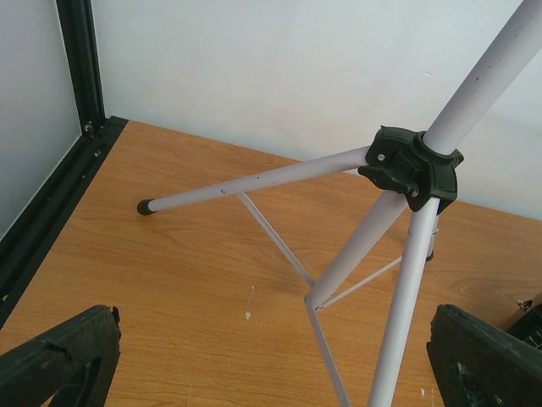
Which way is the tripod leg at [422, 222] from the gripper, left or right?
right

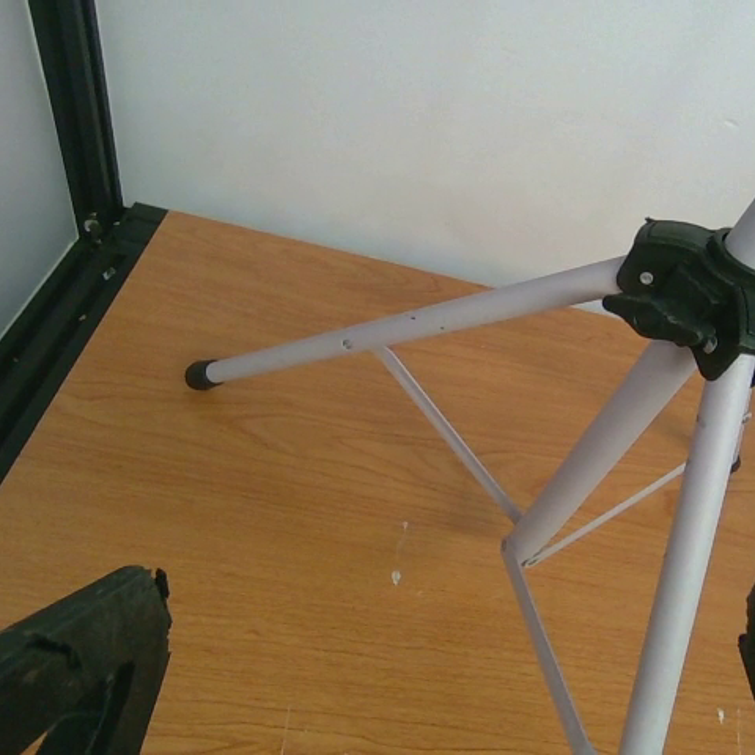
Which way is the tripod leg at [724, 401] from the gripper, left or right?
right

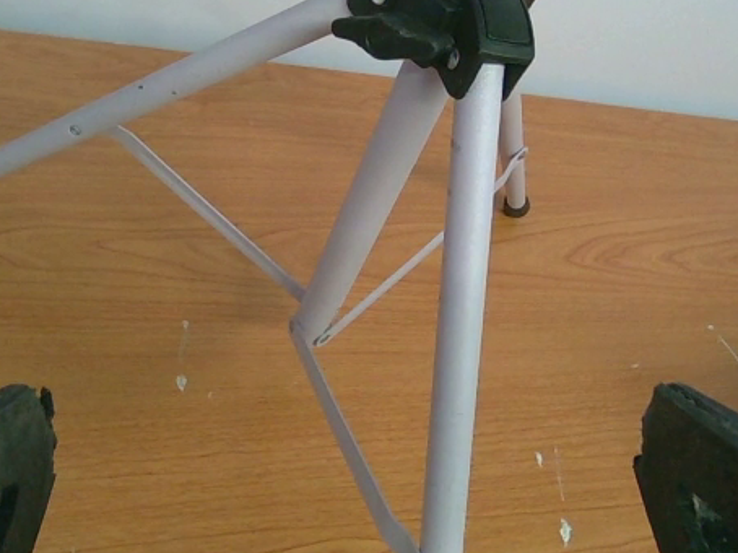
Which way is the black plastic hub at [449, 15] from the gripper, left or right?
right

